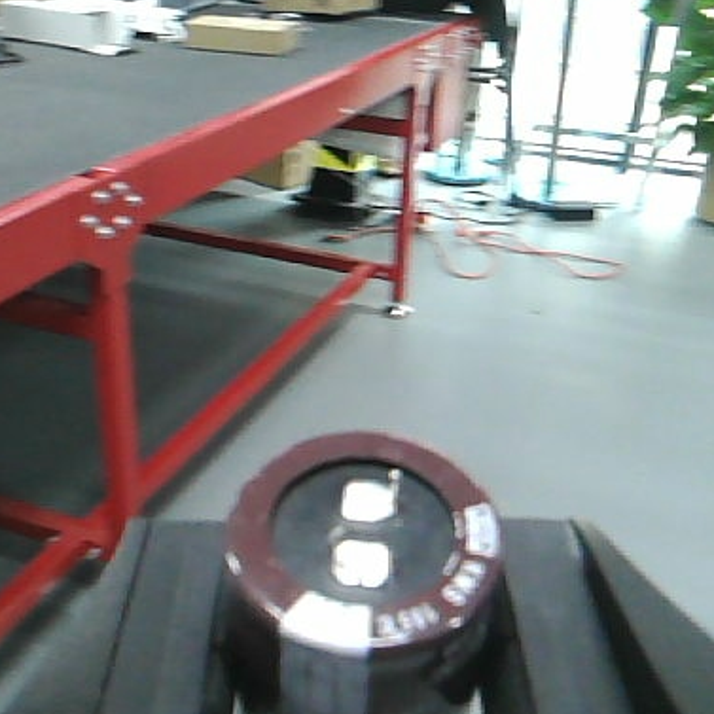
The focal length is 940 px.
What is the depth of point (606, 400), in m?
2.224
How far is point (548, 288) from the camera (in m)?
2.807
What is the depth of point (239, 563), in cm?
9.4
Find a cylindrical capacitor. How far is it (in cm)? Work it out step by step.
Pixel: (364, 544)
Endpoints: (230, 624), (485, 624)
Span in the image = 485 - 230 = 255 px
Real span ~ 2.5 cm
Depth = focal length * real span / span in the image = 940 * 2.5 / 255 = 9.2 cm
